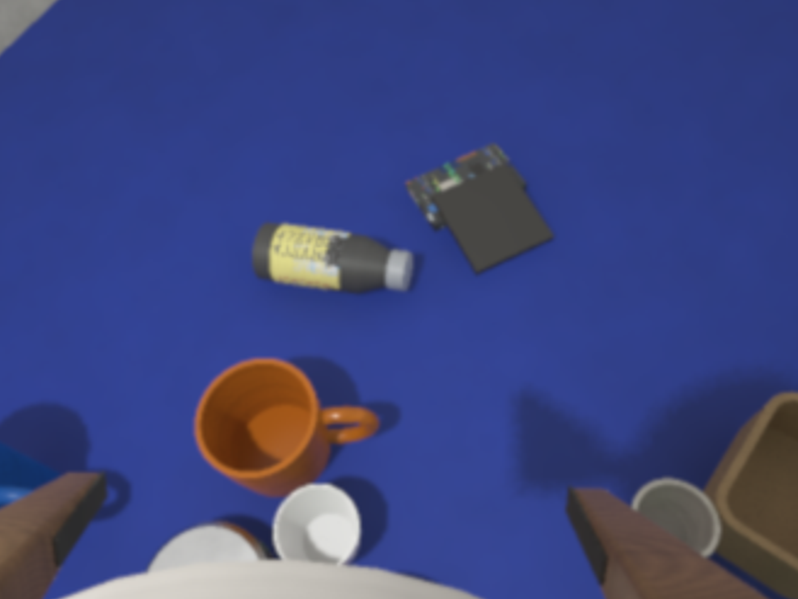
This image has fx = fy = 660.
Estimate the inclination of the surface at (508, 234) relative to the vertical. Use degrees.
Approx. 80 degrees.

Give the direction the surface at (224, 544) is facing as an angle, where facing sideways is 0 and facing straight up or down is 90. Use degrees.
Approx. 89 degrees.

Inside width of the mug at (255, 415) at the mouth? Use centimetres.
Approx. 7cm.

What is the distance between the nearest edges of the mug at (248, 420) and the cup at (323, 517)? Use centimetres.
Approx. 1cm.

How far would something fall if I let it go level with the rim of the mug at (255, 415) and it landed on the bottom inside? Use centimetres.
Approx. 6cm.

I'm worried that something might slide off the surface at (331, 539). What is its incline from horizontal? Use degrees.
Approx. 0 degrees.

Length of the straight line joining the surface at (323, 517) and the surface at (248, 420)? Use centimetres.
Approx. 9cm.

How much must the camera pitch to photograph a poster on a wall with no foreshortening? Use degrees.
Approx. 59 degrees.

